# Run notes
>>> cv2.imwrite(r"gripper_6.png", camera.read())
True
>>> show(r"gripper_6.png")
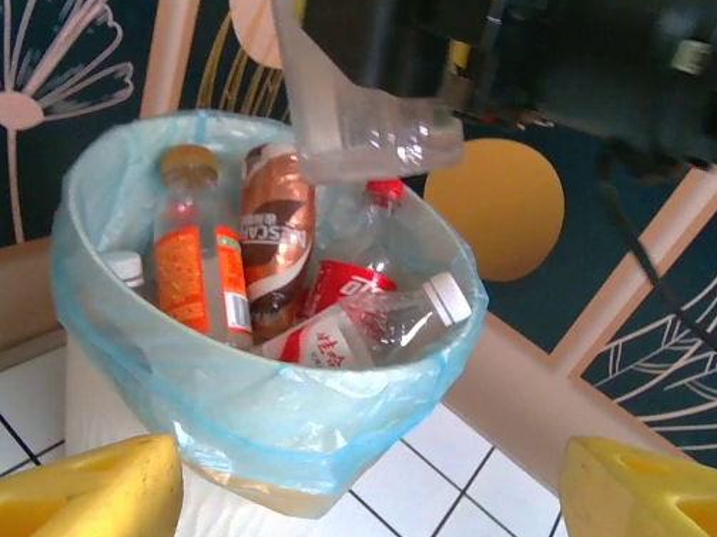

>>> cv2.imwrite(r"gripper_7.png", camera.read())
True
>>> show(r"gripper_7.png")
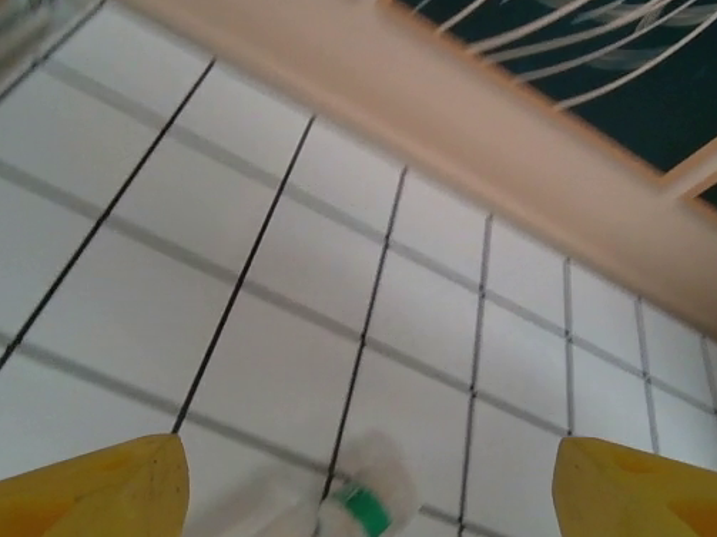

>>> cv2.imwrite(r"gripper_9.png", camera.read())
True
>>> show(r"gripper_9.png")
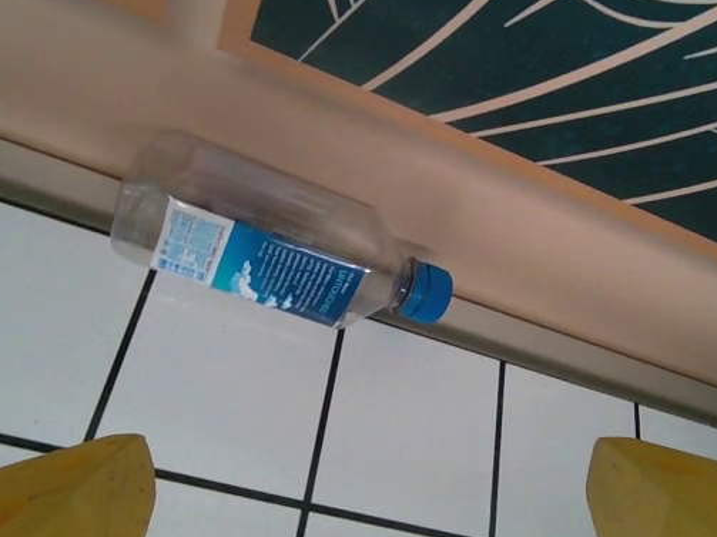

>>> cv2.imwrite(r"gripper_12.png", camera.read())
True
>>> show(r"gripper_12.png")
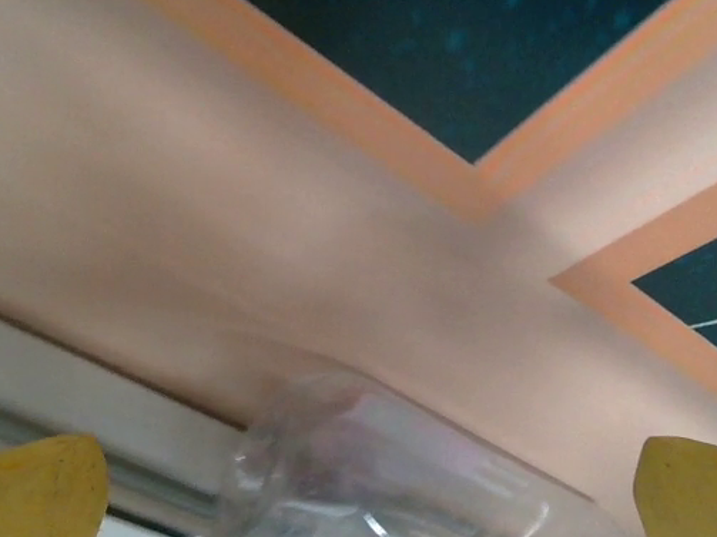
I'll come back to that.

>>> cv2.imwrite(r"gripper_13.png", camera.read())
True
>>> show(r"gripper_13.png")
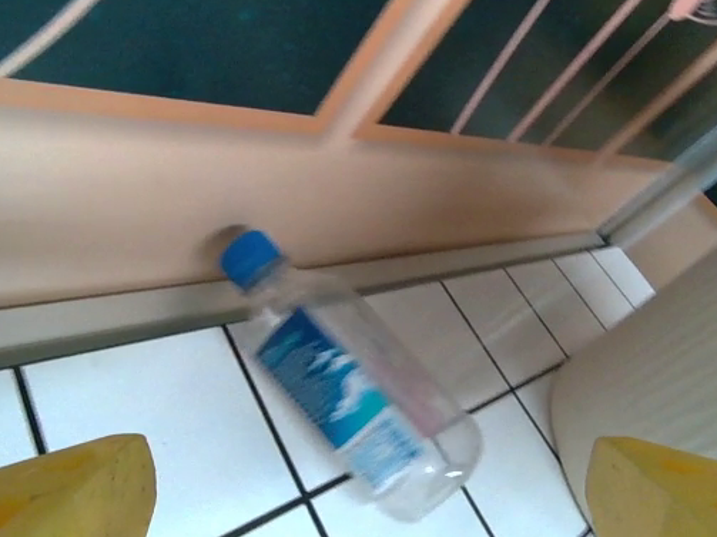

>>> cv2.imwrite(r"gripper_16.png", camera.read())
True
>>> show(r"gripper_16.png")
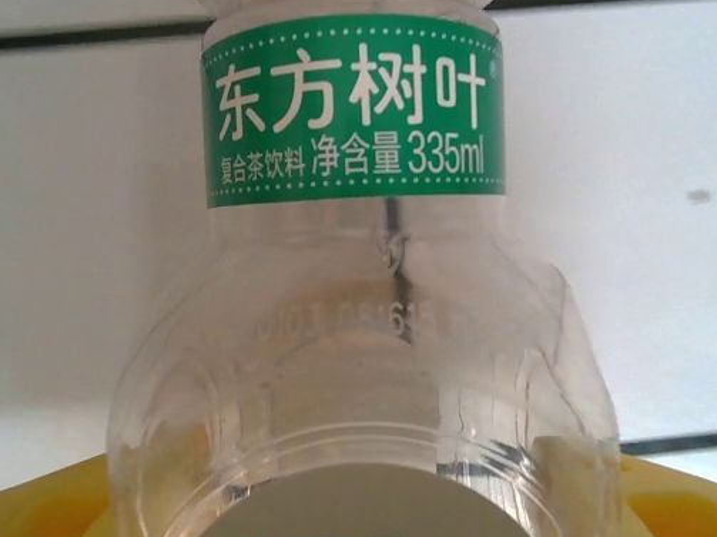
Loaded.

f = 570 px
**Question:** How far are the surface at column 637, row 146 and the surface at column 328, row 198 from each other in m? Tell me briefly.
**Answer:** Around 0.082 m, point to point.

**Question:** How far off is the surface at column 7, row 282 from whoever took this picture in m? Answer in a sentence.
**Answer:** The camera is 0.121 m from the surface at column 7, row 282.

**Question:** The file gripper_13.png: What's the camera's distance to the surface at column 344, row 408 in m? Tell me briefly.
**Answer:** 0.258 m.

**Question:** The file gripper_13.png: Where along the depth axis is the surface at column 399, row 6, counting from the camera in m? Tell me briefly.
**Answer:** Estimated at 0.233 m.

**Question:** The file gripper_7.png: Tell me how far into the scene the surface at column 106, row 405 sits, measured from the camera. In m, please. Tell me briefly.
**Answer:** 0.318 m, roughly.

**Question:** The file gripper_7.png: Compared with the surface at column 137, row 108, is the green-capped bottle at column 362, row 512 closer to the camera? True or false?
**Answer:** True.

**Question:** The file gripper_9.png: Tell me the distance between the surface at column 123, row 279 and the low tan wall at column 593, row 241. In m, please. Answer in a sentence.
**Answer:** I get 0.230 m.

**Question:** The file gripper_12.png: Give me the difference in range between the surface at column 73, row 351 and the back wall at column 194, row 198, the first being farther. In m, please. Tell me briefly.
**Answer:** 0.046 m.

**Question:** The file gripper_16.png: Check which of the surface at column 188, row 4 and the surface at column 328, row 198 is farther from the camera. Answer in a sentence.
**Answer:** It would be the surface at column 188, row 4.

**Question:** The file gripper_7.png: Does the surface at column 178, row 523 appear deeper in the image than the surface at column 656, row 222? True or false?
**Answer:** False.

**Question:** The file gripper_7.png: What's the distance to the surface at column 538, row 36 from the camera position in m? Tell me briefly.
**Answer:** Depth: 0.462 m.

